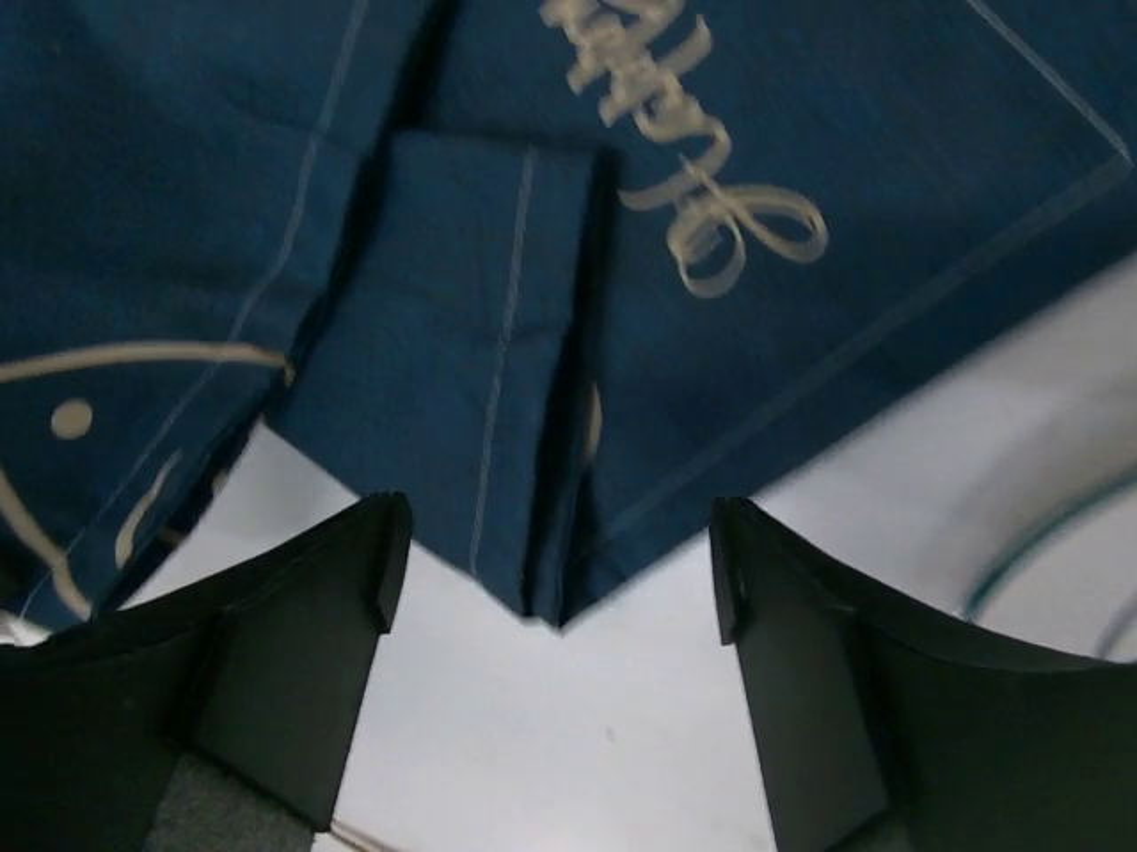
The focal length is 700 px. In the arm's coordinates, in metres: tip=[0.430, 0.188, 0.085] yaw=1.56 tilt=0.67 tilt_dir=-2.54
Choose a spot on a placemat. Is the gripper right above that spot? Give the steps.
Placemat: pixel (800, 107)
Where the gripper would land: (655, 420)
Error right in the image ≈ 0.033 m
Error up in the image ≈ 0.082 m
Image right, in the arm's axes = (cos(yaw), sin(yaw)) = (cos(1.56), sin(1.56)) = (0.011, 1.000)
Image up, in the arm's axes = (-sin(yaw), cos(yaw)) = (-1.000, 0.011)
Move = error right × image right + error up × image up = 0.033 × (0.011, 1.000) + 0.082 × (-1.000, 0.011) = (-0.082, 0.034) m
New position = tip + move = (0.430, 0.188) + (-0.082, 0.034) = (0.348, 0.222) m
Distance to move = √((-0.082)² + 0.034²) = 0.089 m
Lined up (within 0.02 m)? 0.089 ≥ 0.02, so no
